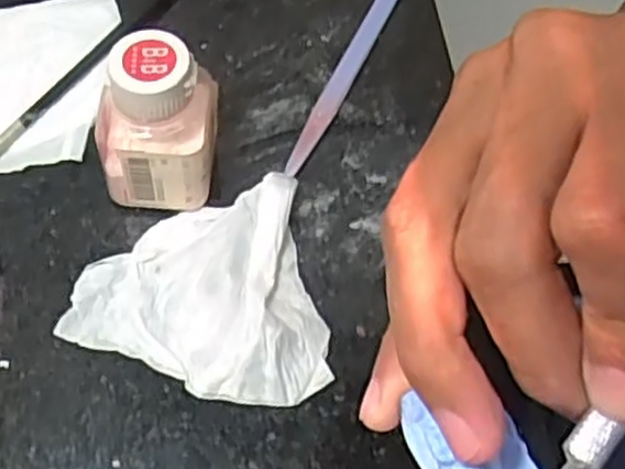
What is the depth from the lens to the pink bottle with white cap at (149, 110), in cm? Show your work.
Edge pixels: (158, 29), (158, 211)
Real size across the line of sight ≈ 6.9 cm
Size in the image = 211 − 29 = 182 px
Focal length ≈ 800 px
Depth = focal length × real size / size in the image = 800 × 6.9 / 182 = 30.3 cm
